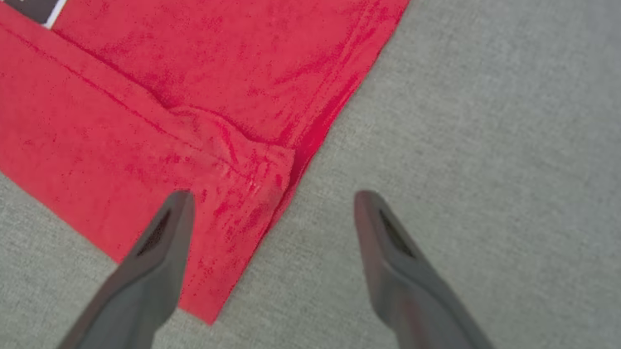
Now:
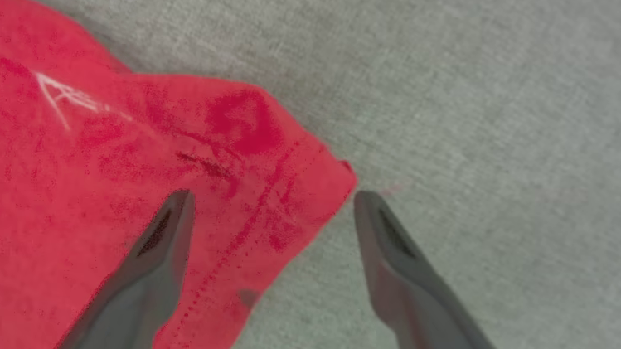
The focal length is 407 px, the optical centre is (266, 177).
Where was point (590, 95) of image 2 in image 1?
[584, 14]
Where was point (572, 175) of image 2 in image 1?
[585, 62]
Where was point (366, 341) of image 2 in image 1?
[463, 174]
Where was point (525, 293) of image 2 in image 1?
[573, 144]
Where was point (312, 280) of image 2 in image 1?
[421, 124]
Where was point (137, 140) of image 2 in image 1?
[314, 27]
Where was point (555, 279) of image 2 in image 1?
[593, 135]
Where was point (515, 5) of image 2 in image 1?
out of view
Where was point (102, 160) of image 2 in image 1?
[292, 39]
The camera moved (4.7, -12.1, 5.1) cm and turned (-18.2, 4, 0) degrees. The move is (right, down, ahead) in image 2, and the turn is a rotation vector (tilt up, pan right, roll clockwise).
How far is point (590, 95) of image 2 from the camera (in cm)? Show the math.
Match in image 1: (584, 14)
Lens distortion: too large to triangulate
Depth by eye ≈ 12.9 cm
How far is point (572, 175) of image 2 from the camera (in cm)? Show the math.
Match in image 1: (585, 62)
Lens distortion: too large to triangulate
Depth by eye ≈ 13.4 cm
